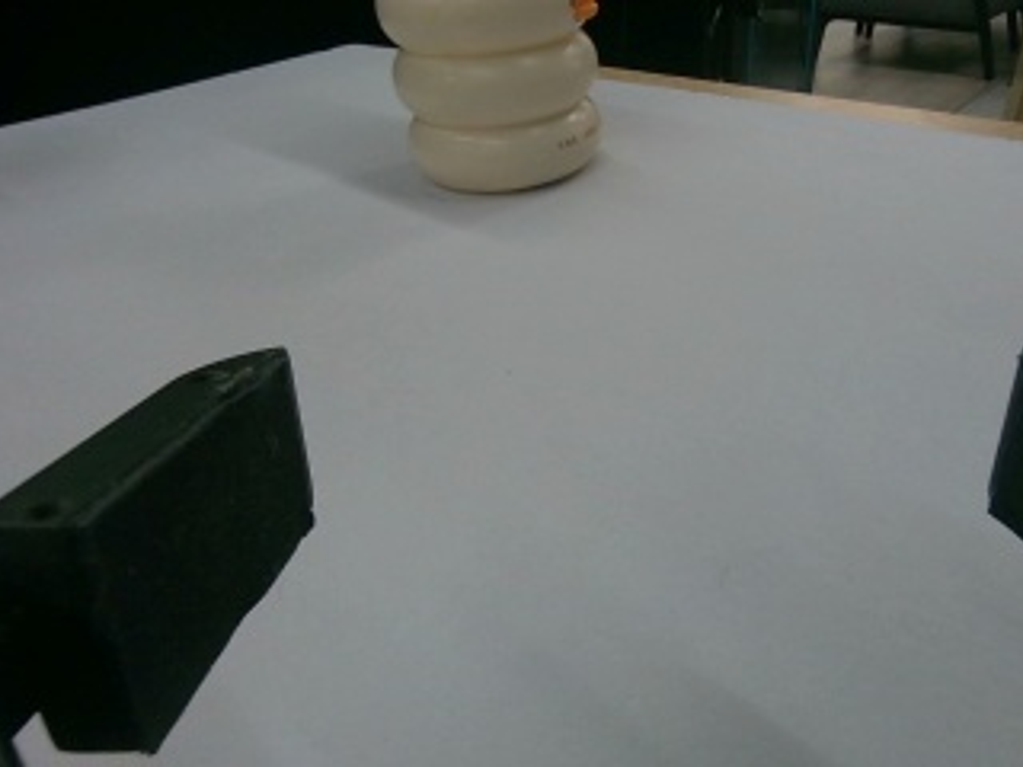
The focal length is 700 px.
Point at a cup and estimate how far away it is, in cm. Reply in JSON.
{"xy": [503, 94], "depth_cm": 32.1}
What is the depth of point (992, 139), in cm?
36.9
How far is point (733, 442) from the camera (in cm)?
19.6
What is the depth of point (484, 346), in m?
0.24
